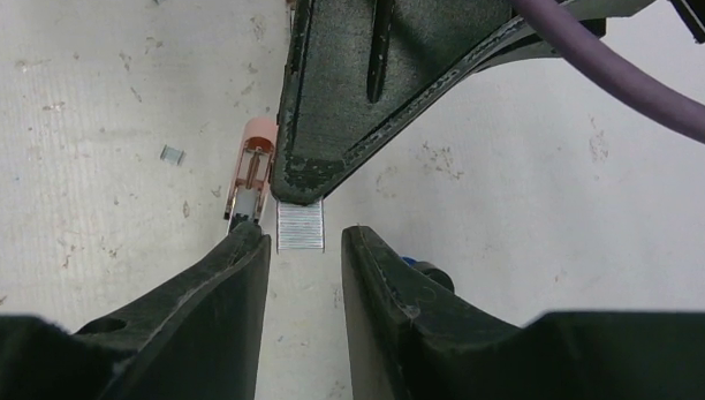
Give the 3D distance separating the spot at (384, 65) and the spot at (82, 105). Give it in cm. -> approximately 27.5 cm
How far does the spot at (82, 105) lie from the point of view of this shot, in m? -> approximately 0.326 m
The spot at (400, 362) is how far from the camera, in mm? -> approximately 69 mm
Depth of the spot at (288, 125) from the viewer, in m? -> approximately 0.131 m
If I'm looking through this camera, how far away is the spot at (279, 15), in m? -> approximately 0.373 m
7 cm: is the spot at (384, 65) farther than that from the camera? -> yes
